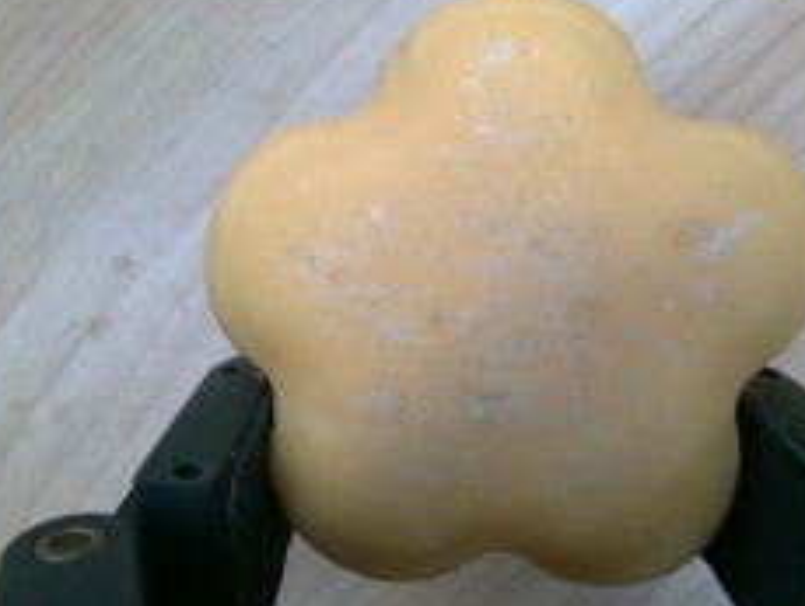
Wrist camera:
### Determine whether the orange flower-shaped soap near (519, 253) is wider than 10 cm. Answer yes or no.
no

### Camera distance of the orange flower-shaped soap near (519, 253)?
The camera is 6.3 cm from the orange flower-shaped soap near (519, 253).

